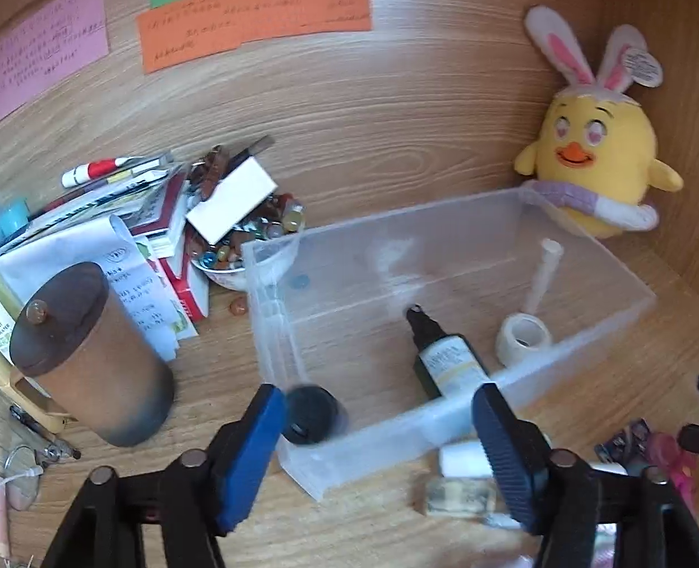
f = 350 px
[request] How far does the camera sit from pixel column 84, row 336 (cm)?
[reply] 14.7 cm
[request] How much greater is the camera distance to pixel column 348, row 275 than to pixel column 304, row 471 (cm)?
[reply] 15.0 cm
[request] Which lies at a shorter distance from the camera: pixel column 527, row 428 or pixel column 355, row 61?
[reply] pixel column 527, row 428
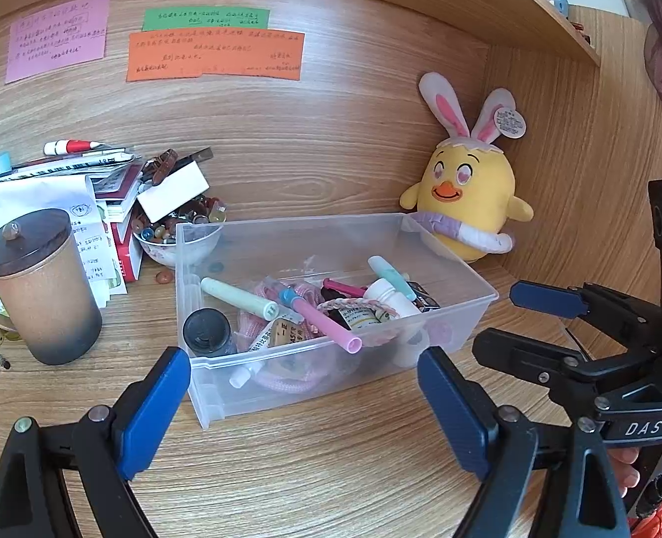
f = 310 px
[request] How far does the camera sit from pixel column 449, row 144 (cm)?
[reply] 38.2 cm
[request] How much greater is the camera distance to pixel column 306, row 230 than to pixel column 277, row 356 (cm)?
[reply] 14.8 cm
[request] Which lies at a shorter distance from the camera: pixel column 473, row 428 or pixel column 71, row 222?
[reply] pixel column 473, row 428
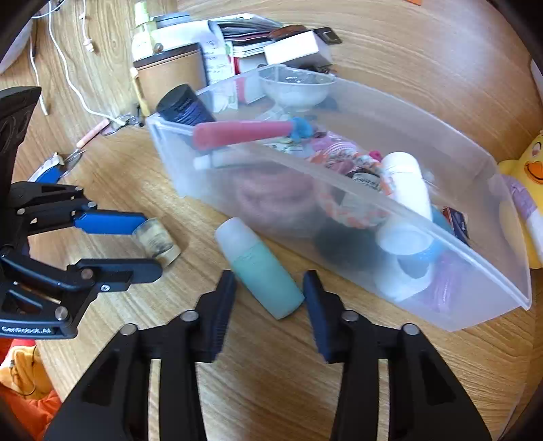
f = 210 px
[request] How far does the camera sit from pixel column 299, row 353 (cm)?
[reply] 10.1 cm
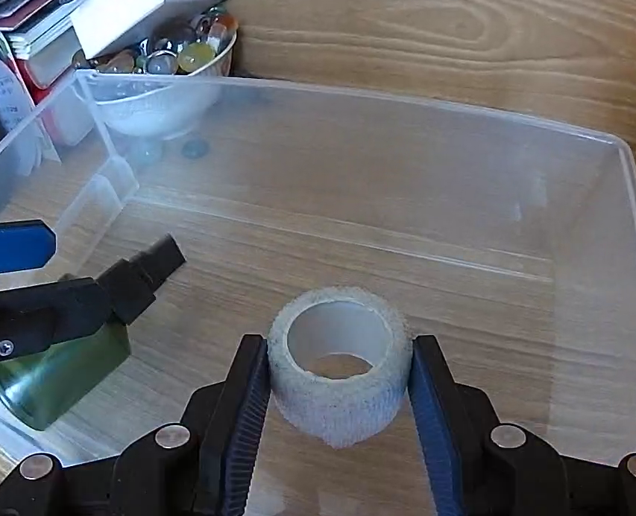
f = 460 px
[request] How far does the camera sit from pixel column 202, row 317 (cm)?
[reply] 19.8 cm
